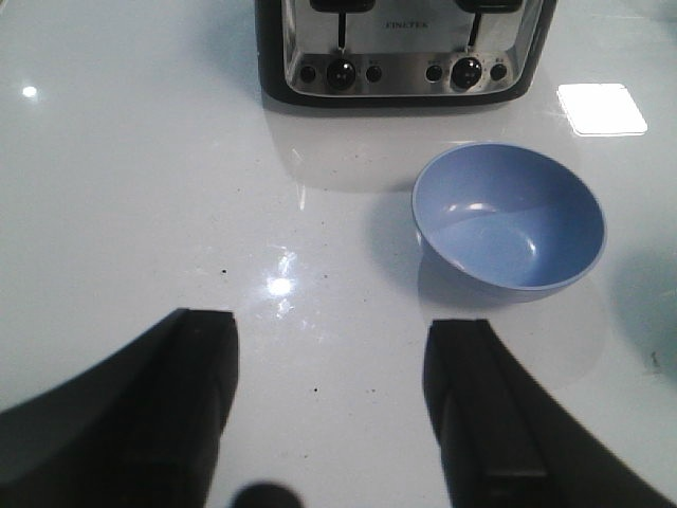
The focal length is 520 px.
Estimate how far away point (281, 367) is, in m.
0.352
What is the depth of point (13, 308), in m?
0.376
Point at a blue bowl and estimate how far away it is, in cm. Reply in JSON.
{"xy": [509, 221], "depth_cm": 42.6}
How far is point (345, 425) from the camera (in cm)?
33.0
